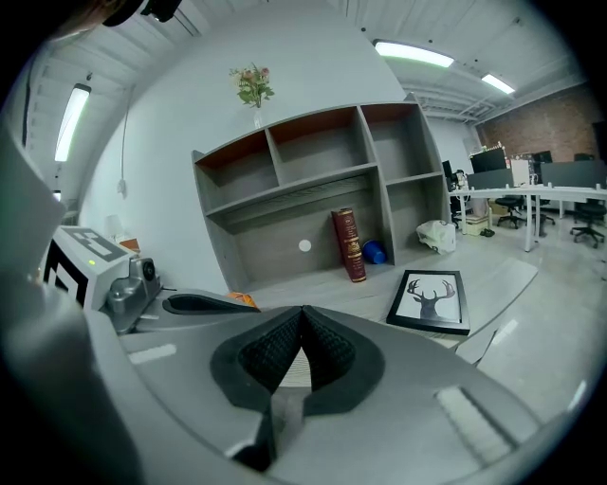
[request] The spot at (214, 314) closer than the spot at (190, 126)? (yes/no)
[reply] yes
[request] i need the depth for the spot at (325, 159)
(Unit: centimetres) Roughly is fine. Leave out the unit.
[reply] 51
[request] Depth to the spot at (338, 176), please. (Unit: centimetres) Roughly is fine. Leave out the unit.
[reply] 43
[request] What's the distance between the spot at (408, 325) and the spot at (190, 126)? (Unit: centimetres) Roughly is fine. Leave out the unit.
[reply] 114
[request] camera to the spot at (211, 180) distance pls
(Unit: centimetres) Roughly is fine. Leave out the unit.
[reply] 52
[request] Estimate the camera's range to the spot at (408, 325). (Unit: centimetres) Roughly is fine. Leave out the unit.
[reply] 20
